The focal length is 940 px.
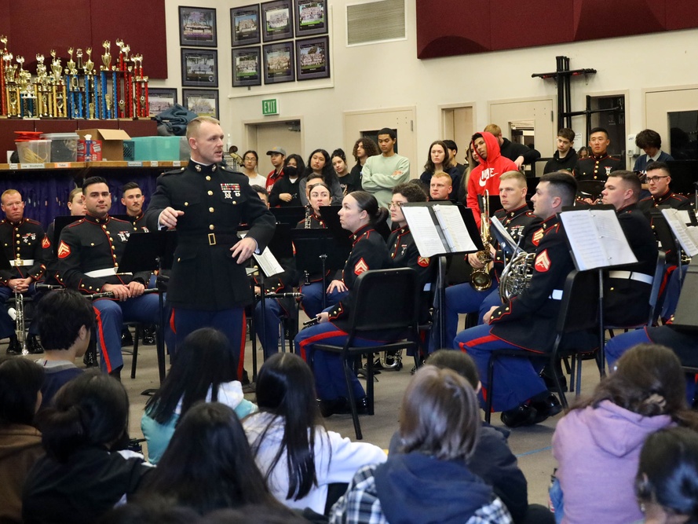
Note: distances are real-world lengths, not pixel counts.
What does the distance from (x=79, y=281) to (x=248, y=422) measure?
3.61 metres

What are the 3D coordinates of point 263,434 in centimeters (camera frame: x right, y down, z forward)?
(-25, 50, 272)

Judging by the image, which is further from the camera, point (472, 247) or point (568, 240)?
point (472, 247)

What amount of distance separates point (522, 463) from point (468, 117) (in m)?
8.25

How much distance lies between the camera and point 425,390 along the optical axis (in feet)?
7.17

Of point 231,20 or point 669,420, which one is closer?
point 669,420

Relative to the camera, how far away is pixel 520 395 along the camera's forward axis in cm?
475

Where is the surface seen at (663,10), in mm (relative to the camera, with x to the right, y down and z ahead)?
(3375, -2700, 10106)

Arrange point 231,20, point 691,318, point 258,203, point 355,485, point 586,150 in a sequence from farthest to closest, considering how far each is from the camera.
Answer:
point 231,20 > point 586,150 > point 258,203 > point 691,318 > point 355,485

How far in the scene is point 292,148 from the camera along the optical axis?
553 inches

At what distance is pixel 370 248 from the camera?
5276 millimetres

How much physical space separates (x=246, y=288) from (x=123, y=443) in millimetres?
2178

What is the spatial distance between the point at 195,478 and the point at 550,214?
3398mm

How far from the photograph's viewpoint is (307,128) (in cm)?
1370

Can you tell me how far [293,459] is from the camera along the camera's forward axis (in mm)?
2703

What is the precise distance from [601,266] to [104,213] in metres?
3.57

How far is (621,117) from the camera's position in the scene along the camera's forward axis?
10672mm

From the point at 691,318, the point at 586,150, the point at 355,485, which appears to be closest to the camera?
the point at 355,485

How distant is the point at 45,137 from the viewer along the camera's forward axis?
9689 mm

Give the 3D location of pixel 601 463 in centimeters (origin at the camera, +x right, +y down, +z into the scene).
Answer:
(71, 56, 265)

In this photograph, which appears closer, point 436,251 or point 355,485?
point 355,485

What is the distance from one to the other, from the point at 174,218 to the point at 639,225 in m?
2.44

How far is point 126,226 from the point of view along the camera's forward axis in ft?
21.5
